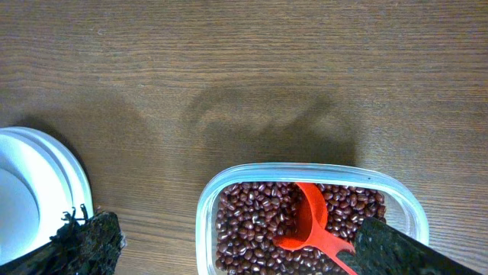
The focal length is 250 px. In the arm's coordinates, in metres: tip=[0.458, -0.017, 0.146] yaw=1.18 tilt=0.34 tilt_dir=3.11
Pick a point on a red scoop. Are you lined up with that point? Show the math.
Red scoop: pixel (313, 224)
Going straight down, the gripper lands at: (256, 173)
Gap right in the image ≈ 0.042 m
Gap up in the image ≈ -0.040 m
Image right, in the arm's axes = (cos(yaw), sin(yaw)) = (cos(1.18), sin(1.18)) = (0.381, 0.925)
Image up, in the arm's axes = (-sin(yaw), cos(yaw)) = (-0.925, 0.381)
Move = gap right × image right + gap up × image up = 0.042 × (0.381, 0.925) + (-0.040) × (-0.925, 0.381) = (0.053, 0.024) m
Target = tip + move = (0.458, -0.017) + (0.053, 0.024) = (0.511, 0.007) m
Length of the move = √(0.053² + 0.024²) = 0.058 m
Lined up (within 0.02 m)? 0.058 ≥ 0.02, so no
